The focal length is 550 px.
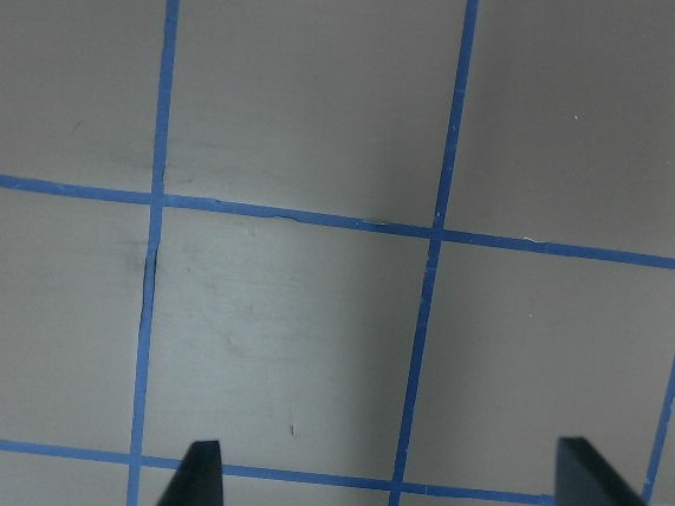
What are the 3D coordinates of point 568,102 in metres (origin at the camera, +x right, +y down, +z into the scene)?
(0.194, -0.127, 0.458)

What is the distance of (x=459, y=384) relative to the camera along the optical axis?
19.48 inches

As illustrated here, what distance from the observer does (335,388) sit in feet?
1.617

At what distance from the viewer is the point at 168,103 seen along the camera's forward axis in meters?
0.452

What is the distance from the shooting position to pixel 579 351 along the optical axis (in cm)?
49.2

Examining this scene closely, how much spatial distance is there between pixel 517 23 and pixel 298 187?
226mm

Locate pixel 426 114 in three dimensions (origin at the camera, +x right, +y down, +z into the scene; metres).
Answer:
(0.074, -0.117, 0.458)

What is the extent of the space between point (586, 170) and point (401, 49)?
19.0cm

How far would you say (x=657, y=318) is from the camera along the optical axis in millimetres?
489

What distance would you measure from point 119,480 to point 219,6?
1.391ft

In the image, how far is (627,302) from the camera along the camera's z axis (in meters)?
0.486

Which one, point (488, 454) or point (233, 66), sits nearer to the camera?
point (233, 66)

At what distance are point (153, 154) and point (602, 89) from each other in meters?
0.381

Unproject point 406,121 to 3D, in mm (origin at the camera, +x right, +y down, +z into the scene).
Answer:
(58, -111, 458)

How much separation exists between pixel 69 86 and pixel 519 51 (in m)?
0.372

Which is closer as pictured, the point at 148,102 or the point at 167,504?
the point at 167,504

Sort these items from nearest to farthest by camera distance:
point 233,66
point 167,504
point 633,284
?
point 167,504, point 233,66, point 633,284

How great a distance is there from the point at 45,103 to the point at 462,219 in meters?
0.361

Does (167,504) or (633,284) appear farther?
(633,284)

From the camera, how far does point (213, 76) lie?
44.9 cm

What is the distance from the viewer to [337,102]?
0.455 metres

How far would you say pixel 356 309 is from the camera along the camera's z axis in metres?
0.482

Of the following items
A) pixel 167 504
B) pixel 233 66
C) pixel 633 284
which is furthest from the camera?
pixel 633 284
